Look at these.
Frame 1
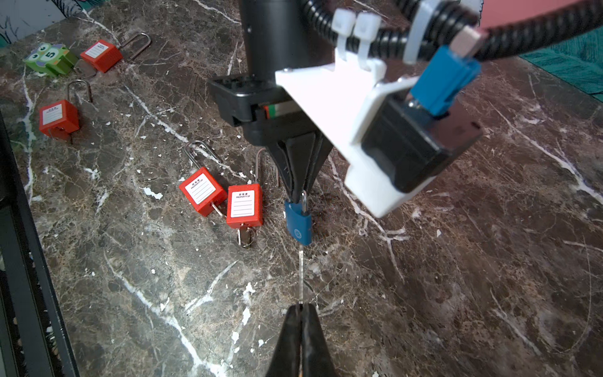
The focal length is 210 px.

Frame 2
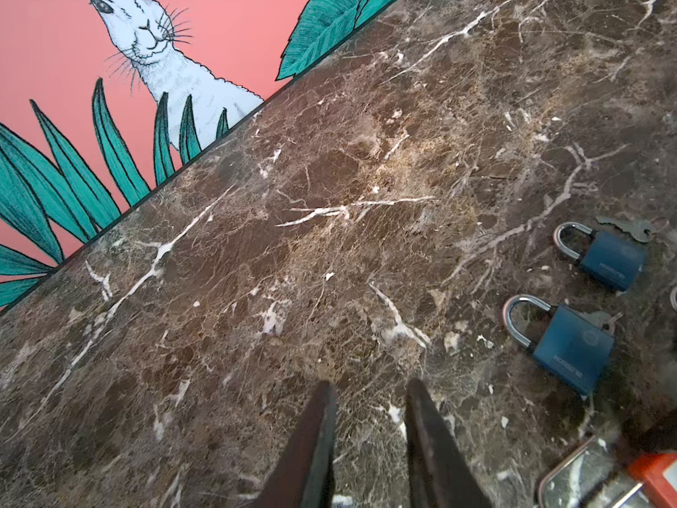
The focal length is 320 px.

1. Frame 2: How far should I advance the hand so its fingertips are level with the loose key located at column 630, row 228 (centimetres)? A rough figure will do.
~18 cm
